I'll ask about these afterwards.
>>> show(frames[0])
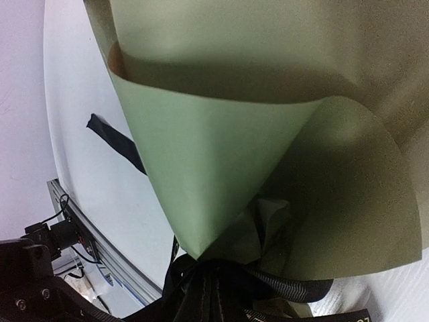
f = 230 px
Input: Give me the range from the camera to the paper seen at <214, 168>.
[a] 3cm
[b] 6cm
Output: [b]
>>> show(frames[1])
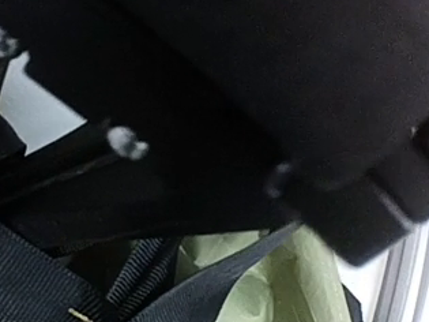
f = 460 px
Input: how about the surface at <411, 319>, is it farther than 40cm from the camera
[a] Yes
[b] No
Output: [b]
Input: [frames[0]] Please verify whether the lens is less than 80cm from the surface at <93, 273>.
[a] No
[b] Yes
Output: [b]
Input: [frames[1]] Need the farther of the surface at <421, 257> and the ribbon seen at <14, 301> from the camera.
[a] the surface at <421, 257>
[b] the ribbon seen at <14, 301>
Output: [a]
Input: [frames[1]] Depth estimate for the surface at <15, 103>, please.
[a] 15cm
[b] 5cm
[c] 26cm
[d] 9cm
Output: [a]
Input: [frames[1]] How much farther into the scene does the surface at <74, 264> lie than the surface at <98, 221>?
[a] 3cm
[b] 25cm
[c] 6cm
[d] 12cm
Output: [a]
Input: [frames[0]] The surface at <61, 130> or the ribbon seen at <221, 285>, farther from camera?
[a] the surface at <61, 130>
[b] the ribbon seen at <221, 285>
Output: [a]
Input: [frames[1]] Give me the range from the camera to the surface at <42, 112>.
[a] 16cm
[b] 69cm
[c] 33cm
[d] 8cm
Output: [a]
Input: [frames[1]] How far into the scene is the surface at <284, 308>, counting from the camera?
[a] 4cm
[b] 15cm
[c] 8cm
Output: [b]
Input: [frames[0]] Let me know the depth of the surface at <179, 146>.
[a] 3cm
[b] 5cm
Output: [b]
